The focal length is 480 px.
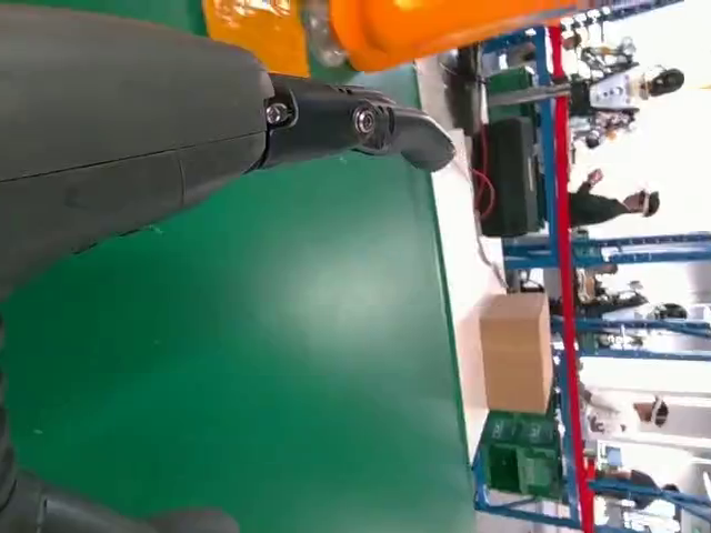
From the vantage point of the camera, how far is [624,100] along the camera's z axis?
345.4 centimetres

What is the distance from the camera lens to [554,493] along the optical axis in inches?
108.59

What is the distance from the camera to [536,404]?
40.85 inches

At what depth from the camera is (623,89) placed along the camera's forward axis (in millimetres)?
3446

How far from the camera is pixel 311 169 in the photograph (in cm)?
44.7

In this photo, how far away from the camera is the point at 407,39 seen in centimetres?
41.0

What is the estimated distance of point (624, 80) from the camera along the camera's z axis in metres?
3.43

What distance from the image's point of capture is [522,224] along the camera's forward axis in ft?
3.46
